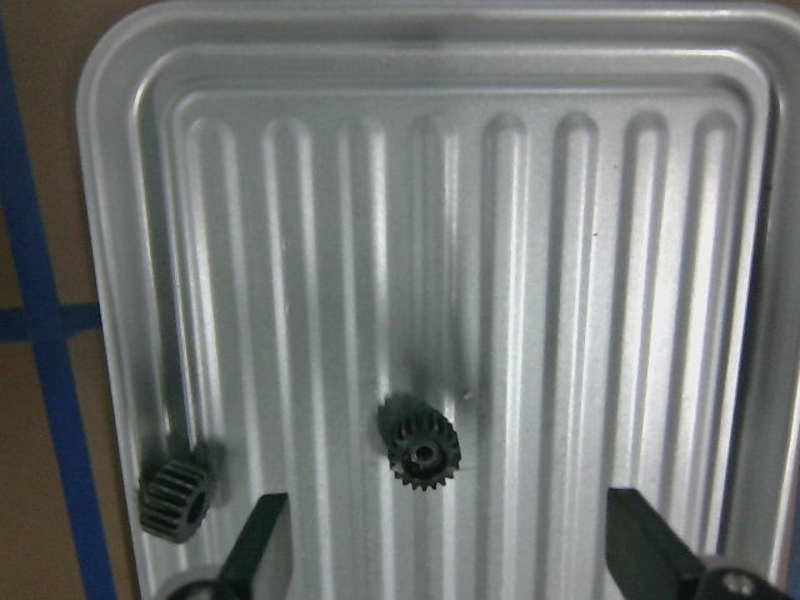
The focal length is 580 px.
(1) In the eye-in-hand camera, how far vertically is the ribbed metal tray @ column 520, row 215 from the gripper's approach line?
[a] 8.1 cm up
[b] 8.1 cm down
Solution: [a] 8.1 cm up
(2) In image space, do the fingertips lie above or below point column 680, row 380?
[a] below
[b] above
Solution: [a] below
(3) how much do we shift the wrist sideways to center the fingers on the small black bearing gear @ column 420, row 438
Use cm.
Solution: 0.7 cm to the left
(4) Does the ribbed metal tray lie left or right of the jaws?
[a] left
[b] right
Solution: [b] right
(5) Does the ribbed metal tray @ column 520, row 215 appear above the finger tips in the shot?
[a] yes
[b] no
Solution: [a] yes
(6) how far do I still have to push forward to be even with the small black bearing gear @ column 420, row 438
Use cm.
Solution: 1.2 cm
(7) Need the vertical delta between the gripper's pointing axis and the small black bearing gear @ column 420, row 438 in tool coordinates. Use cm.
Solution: 1.6 cm up
